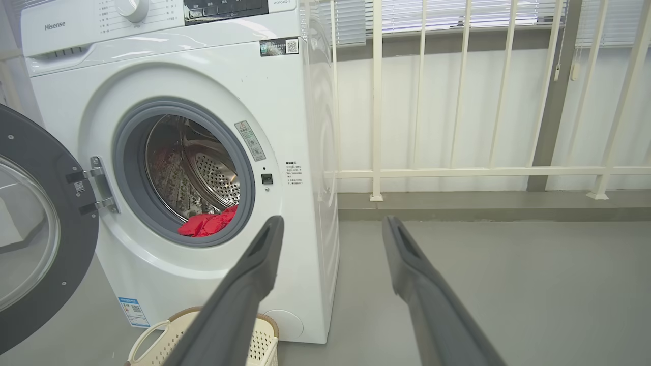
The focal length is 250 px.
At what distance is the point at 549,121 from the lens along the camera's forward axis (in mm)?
1255

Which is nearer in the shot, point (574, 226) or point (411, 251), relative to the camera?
point (411, 251)

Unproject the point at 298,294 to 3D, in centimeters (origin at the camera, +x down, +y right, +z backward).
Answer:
(21.9, -6.1, -60.0)

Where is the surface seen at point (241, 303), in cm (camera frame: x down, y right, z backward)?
(2.8, -2.3, -7.0)

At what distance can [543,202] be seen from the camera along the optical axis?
1.266m

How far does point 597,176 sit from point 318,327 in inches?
64.62

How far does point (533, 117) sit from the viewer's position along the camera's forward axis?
4.194 ft

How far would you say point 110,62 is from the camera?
0.467 meters

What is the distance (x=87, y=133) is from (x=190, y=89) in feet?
0.939

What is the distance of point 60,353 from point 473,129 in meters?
1.913

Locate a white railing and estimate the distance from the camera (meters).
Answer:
[457,172], 1.369 meters

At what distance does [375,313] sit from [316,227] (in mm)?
419

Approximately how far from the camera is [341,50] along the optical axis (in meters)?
1.364

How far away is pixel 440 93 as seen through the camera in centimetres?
132.1

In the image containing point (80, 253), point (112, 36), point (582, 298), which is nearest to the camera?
point (112, 36)

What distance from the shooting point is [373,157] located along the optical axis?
1.437 metres

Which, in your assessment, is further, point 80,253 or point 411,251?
point 80,253

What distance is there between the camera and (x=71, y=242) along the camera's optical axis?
515 millimetres
